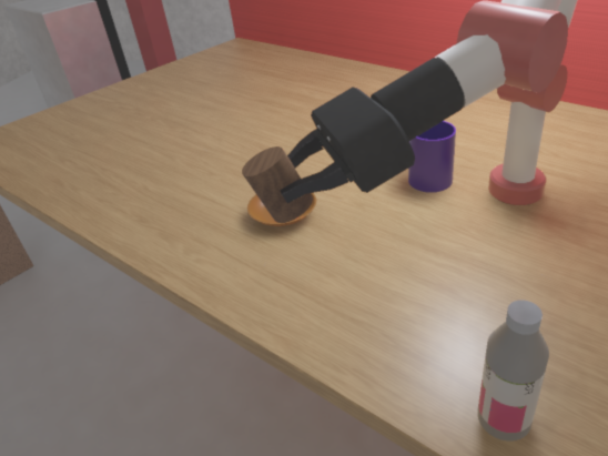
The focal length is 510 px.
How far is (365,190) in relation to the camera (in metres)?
0.437

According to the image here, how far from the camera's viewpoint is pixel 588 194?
0.836 metres

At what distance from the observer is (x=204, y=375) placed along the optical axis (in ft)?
5.499

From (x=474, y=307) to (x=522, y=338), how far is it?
0.223 m

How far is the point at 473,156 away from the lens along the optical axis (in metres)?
0.976

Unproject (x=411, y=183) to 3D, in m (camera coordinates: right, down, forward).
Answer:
(0.194, -0.080, 0.914)

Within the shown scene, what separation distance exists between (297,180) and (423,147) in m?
0.448

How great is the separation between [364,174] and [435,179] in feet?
1.605

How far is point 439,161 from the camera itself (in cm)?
85.6

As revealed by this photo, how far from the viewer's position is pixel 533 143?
782mm

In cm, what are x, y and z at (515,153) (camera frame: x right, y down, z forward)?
(34.2, -12.0, 80.0)

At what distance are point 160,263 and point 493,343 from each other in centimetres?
53.2

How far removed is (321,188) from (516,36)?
0.714ft

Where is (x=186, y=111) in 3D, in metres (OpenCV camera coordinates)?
(-0.283, -0.285, 1.289)

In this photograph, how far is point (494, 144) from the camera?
1005 millimetres

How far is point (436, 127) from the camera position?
89.8cm

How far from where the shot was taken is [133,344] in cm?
182.1
